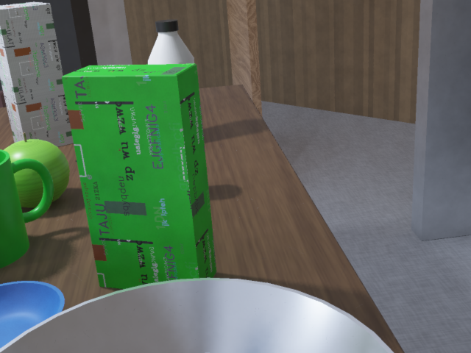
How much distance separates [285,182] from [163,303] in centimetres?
30.6

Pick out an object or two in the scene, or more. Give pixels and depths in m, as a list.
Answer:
- box [33, 74]: 0.812 m

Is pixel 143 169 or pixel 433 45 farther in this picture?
pixel 433 45

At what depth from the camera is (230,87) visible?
114.3 centimetres

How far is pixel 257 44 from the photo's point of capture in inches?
77.39

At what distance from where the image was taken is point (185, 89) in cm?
41.1

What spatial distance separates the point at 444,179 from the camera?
1.690m

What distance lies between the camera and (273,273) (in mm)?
485

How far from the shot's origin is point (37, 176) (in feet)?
2.016

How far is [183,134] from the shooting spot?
1.347 ft

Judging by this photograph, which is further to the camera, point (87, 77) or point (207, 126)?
point (207, 126)

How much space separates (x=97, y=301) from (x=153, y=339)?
0.147 ft

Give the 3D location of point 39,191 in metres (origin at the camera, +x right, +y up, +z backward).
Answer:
(-0.207, -0.016, -0.620)

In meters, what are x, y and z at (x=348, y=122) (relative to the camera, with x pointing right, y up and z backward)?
(0.570, 0.273, -2.958)

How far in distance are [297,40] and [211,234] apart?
9.307ft

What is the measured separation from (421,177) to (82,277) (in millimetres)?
1377

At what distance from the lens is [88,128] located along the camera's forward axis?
0.431m

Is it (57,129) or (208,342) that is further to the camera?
(57,129)
